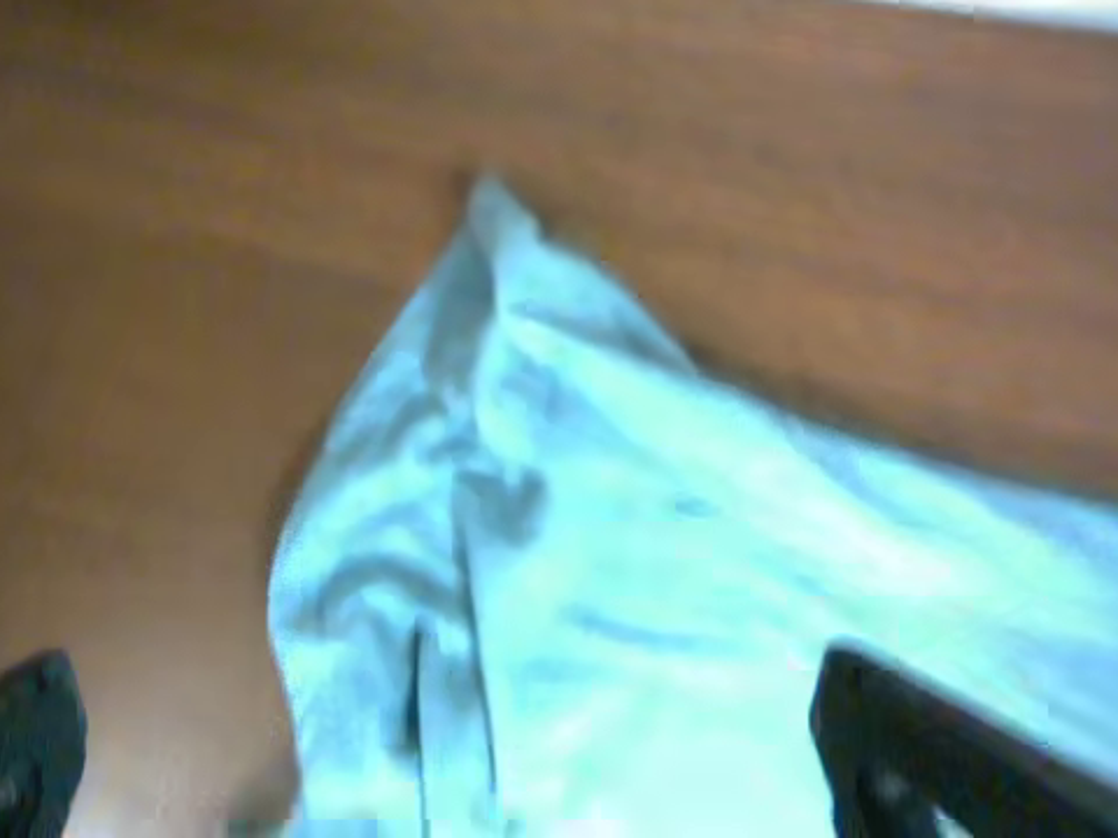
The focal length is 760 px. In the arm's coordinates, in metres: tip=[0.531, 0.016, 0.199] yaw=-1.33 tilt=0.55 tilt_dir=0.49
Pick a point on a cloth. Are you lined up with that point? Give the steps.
Cloth: pixel (588, 548)
Where the gripper would land: (528, 548)
Error right in the image ≈ 0.023 m
Error up in the image ≈ 0.001 m
Image right, in the arm's axes = (cos(yaw), sin(yaw)) = (cos(-1.33), sin(-1.33)) = (0.238, -0.971)
Image up, in the arm's axes = (-sin(yaw), cos(yaw)) = (0.971, 0.238)
Move = error right * image right + error up * image up = 0.023 * (0.238, -0.971) + 0.001 * (0.971, 0.238) = (0.006, -0.022) m
Target = tip + move = (0.531, 0.016) + (0.006, -0.022) = (0.537, -0.006) m
Length of the move = sqrt(0.006^2 + (-0.022)^2) = 0.023 m
Lined up (within 0.02 m)? 0.023 >= 0.02, so no
